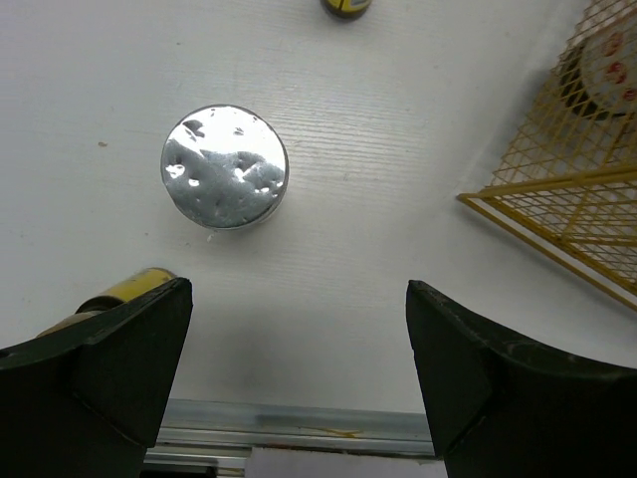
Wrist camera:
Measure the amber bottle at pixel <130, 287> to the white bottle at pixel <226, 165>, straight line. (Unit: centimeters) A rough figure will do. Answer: 12 centimeters
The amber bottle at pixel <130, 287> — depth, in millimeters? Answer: 245 millimeters
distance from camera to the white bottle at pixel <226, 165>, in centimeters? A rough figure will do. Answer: 18 centimeters
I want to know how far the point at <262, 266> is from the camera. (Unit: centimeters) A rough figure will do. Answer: 33 centimeters
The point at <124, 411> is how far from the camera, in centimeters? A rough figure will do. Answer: 10 centimeters
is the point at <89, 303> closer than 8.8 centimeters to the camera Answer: no
